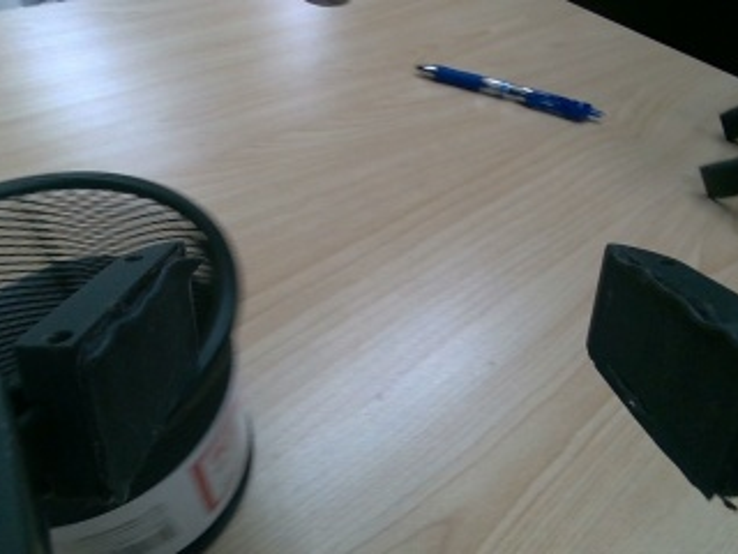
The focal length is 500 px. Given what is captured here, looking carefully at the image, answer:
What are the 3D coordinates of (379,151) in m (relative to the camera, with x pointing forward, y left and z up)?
(0.330, -0.007, 0.083)

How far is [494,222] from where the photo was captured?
0.296 metres

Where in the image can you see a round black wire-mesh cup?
(21, 259)

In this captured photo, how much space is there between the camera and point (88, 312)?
0.233 feet

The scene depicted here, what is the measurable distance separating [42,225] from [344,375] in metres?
0.128

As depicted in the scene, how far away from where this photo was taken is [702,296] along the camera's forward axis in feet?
0.253

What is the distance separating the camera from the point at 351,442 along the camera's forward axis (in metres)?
0.201

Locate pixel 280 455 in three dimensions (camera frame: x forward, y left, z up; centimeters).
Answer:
(19.4, 3.5, -7.0)

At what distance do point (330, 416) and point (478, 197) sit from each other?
0.559ft

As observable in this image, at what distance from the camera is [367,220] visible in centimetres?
28.6

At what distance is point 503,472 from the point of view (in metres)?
0.198

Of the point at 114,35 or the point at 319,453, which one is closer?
the point at 319,453

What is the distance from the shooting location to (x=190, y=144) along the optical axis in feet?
1.031

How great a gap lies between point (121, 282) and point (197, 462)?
69mm

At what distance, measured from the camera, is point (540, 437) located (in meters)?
0.210

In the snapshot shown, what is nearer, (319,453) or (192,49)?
(319,453)

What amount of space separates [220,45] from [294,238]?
0.229 m
